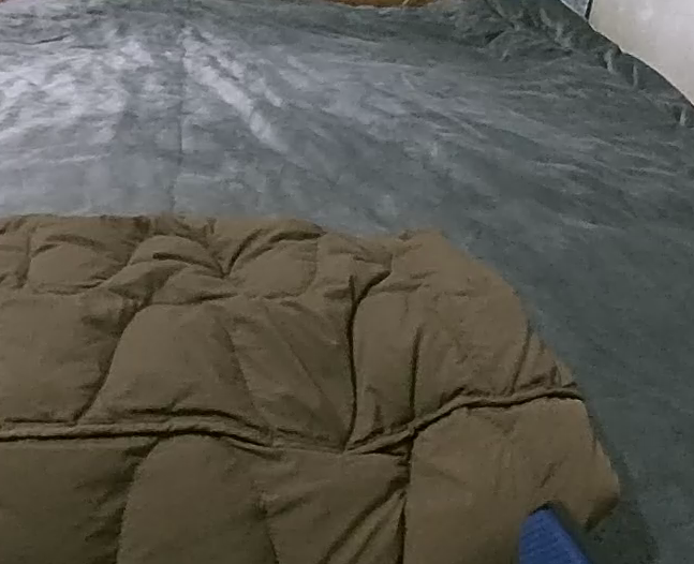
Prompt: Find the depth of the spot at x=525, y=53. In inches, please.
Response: Maybe 60.2 inches.

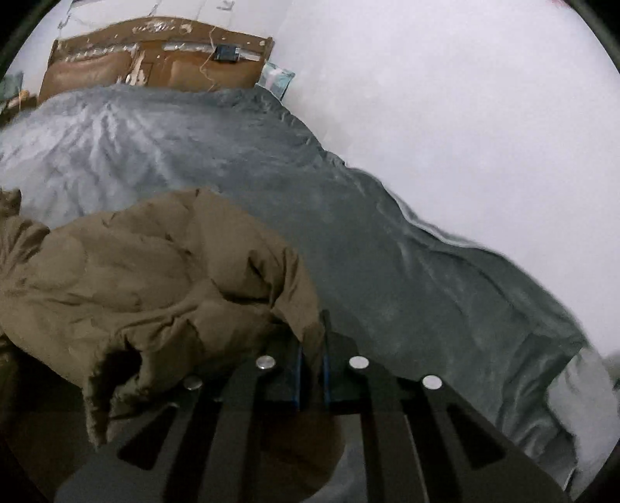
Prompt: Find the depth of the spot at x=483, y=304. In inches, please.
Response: Maybe 17.4 inches.

